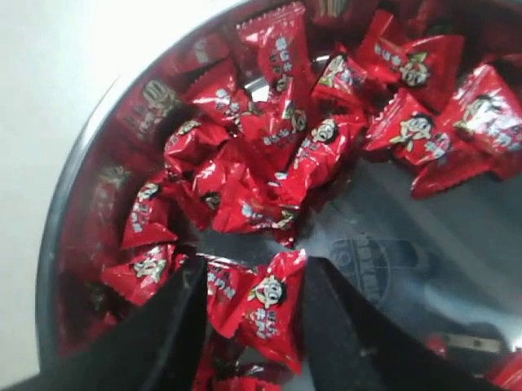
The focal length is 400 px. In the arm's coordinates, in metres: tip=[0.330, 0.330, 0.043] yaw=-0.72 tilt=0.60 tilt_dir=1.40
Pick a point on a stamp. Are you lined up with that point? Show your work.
Stamp: at (367, 270)
Spot straight below the gripper: (288, 275)
Offset right in the picture ~ 0.029 m
Offset up in the picture ~ 0.002 m
Picture right, in the arm's axes = (cos(yaw), sin(yaw)) = (cos(-0.72), sin(-0.72)) = (0.752, -0.659)
Picture up, in the arm's axes = (-sin(yaw), cos(yaw)) = (0.659, 0.752)
Move = offset right * picture right + offset up * picture up = 0.029 * (0.752, -0.659) + 0.002 * (0.659, 0.752) = (0.023, -0.018) m
Target = tip + move = (0.330, 0.330) + (0.023, -0.018) = (0.353, 0.312) m
Distance to move = sqrt(0.023**2 + (-0.018)**2) = 0.029 m
Lined up (within 0.02 m)? 0.029 >= 0.02, so no
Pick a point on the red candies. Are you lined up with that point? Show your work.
Red candies: at (263, 302)
Spot straight below the gripper: (288, 275)
Offset right in the picture ~ -0.008 m
Offset up in the picture ~ -0.010 m
Picture right, in the arm's axes = (cos(yaw), sin(yaw)) = (cos(-0.72), sin(-0.72)) = (0.752, -0.659)
Picture up, in the arm's axes = (-sin(yaw), cos(yaw)) = (0.659, 0.752)
Move = offset right * picture right + offset up * picture up = -0.008 * (0.752, -0.659) + (-0.010) * (0.659, 0.752) = (-0.013, -0.002) m
Target = tip + move = (0.330, 0.330) + (-0.013, -0.002) = (0.317, 0.328) m
Distance to move = sqrt((-0.013)**2 + (-0.002)**2) = 0.013 m
Lined up (within 0.02 m)? 0.013 < 0.02, so yes
